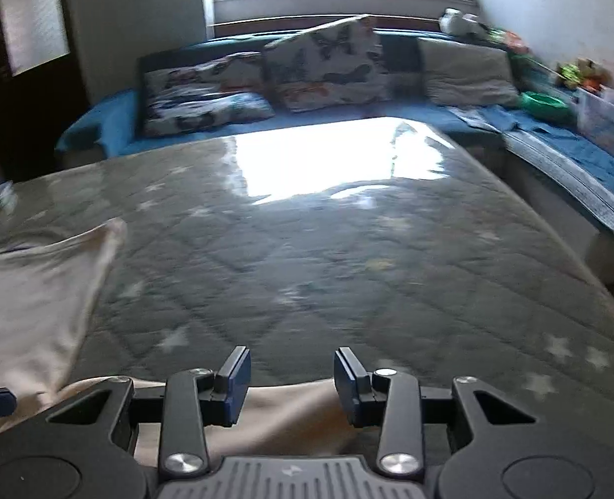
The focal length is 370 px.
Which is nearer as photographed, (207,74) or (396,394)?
(396,394)

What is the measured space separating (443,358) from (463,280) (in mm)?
81

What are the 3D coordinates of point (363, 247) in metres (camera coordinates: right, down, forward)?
(0.048, -0.002, 0.313)

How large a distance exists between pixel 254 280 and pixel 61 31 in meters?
2.590

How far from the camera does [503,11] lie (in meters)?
2.037

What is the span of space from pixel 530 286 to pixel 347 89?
1.722 m

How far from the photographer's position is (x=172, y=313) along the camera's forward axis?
261 mm

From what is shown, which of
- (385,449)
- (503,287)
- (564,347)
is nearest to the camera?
(385,449)

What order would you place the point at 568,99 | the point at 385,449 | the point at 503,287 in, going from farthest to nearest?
the point at 568,99 → the point at 503,287 → the point at 385,449

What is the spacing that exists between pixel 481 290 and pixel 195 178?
1.136ft

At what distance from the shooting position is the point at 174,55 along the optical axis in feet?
5.536

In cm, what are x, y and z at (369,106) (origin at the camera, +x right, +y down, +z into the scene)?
(31.6, -71.4, 174.1)

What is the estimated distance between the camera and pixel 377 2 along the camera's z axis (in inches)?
88.00

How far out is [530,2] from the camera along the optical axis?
172.9 cm

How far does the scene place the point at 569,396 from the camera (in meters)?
0.182

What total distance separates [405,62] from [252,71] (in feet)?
2.824

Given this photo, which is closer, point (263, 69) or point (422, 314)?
point (422, 314)

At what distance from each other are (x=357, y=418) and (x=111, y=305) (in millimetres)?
247

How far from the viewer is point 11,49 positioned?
5.358ft

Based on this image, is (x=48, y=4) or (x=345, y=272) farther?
(x=48, y=4)

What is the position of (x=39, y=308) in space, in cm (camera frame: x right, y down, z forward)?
(-23.9, 5.1, 26.5)

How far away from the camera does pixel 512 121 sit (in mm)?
1516

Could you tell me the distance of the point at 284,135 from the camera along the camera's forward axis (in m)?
0.534
